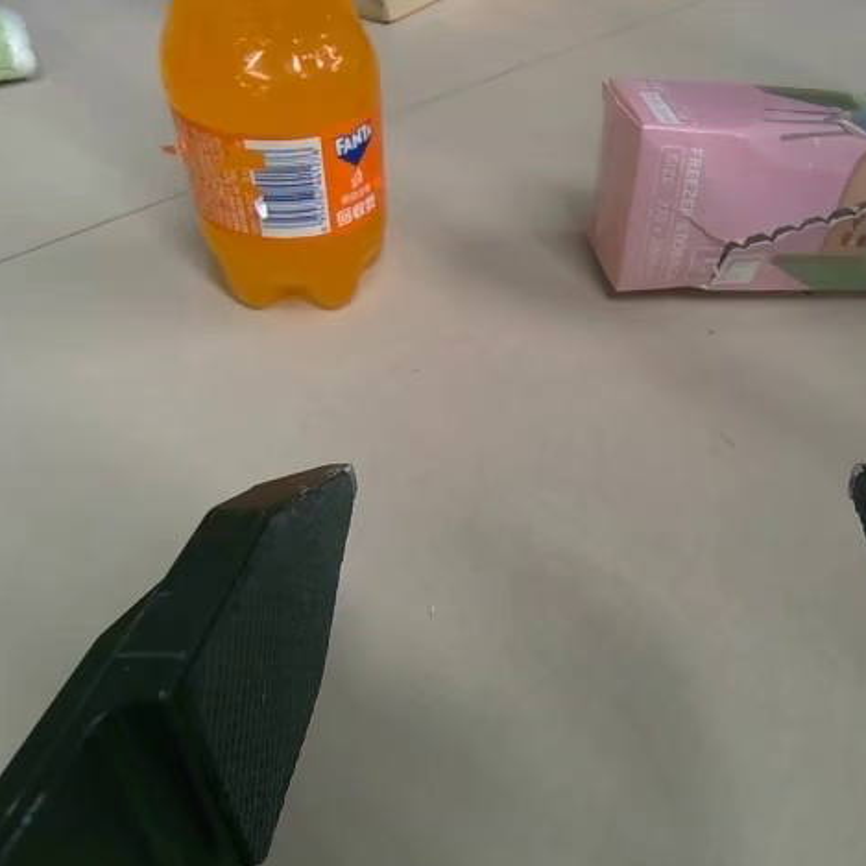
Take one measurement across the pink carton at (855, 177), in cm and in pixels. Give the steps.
Actual size ≈ 5.9 cm
Edge pixels: (855, 95), (855, 288)
Size in pixels = 288 − 95 = 193 px
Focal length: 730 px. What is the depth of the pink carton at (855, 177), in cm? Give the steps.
Distance from the camera = focal length × actual size ÷ size in pixels = 730 × 5.9 ÷ 193 = 22.3 cm
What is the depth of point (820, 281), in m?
0.235
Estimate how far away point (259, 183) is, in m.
0.188
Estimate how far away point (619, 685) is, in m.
0.147
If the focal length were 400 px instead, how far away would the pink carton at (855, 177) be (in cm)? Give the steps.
Distance from the camera = focal length × actual size ÷ size in pixels = 400 × 5.9 ÷ 193 = 12.2 cm
